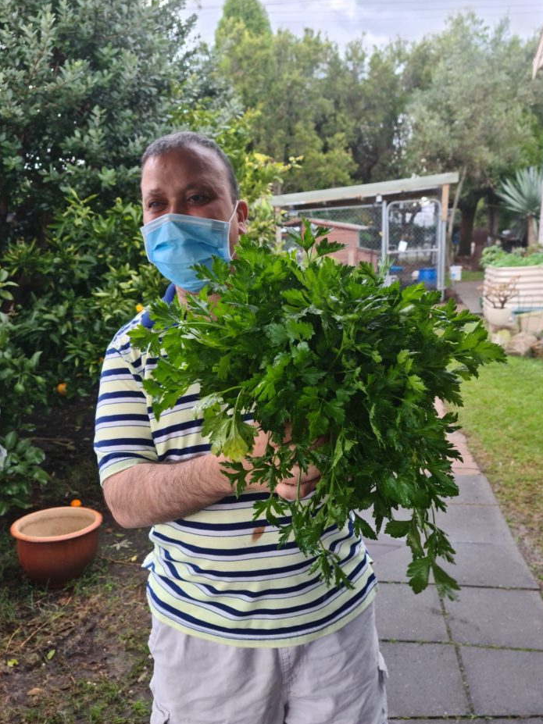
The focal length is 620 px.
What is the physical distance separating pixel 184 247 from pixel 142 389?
1.85 feet

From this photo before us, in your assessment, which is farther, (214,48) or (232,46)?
(232,46)

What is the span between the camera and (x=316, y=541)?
120 centimetres

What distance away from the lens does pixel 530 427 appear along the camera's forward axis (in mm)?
6346

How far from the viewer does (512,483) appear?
199 inches

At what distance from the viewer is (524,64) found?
2755cm

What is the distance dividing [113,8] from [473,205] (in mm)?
28586

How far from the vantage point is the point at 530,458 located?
5570 mm

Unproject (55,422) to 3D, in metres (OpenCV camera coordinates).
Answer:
(-2.00, 0.56, 5.77)

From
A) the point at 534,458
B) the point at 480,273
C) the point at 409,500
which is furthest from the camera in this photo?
the point at 480,273

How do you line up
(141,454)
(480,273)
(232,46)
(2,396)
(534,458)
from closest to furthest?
(141,454)
(2,396)
(534,458)
(480,273)
(232,46)

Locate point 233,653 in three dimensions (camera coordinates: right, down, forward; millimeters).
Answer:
(-90, 684, 1446)

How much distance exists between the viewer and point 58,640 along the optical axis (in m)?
3.21

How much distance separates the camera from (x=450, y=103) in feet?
87.3

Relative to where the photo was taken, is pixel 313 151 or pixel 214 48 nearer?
pixel 214 48

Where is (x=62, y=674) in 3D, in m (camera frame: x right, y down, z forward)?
(-1.01, 1.51, 2.97)

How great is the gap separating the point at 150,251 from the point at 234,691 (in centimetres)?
127

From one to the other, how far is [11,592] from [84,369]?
4.93 ft

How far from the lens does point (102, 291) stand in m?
4.24

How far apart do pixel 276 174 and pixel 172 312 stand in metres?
4.91

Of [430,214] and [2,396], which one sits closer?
[2,396]

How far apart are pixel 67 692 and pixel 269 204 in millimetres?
4268

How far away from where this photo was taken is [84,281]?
454 cm
